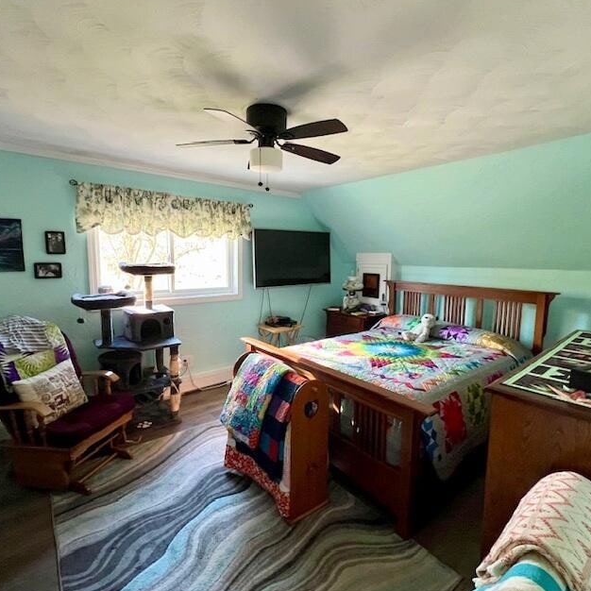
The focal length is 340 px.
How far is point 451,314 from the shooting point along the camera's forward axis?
3794 millimetres

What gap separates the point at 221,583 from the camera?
1541mm

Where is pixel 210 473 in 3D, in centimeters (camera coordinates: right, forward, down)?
(-58, 231, 121)

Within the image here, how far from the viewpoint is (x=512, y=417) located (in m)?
1.37

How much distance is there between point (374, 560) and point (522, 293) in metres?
2.70

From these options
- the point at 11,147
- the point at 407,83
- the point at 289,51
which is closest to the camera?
the point at 289,51

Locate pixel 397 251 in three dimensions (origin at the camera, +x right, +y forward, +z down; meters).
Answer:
(1.27, 4.20, -0.55)

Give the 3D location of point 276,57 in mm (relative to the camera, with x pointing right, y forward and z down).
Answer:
(-80, 1390, -981)

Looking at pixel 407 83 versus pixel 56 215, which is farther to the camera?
pixel 56 215

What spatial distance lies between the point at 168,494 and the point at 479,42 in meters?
2.78

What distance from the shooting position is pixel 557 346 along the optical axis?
2119 millimetres

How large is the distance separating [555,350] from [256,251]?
2.92 m

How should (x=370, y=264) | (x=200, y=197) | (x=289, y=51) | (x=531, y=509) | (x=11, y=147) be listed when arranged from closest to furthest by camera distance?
1. (x=531, y=509)
2. (x=289, y=51)
3. (x=11, y=147)
4. (x=200, y=197)
5. (x=370, y=264)

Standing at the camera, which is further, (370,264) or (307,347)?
(370,264)

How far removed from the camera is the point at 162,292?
351cm

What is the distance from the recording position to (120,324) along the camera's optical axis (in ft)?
10.6

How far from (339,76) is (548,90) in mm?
1021

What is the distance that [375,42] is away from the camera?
128 cm

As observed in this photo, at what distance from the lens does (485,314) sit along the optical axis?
11.8ft

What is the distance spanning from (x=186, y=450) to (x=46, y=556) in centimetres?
100

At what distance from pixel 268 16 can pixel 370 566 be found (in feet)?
7.68

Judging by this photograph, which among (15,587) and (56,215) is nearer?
(15,587)

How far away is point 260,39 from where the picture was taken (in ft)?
4.20
